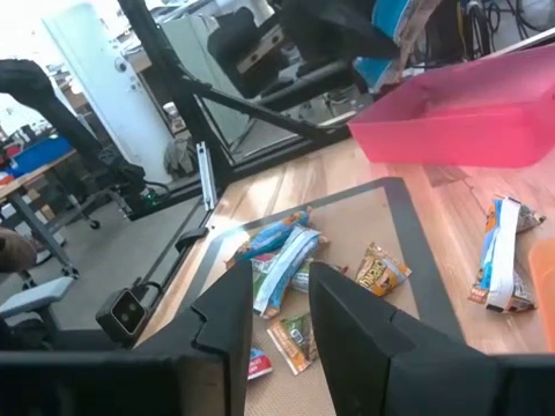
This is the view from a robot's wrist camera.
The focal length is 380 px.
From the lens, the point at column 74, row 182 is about 3.599 m away.
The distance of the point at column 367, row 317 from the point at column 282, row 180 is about 0.632 m.
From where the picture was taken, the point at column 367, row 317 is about 0.072 m away.
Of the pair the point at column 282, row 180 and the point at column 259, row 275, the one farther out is the point at column 282, row 180.
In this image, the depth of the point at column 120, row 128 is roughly 3.375 m.
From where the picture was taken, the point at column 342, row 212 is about 0.503 m away.
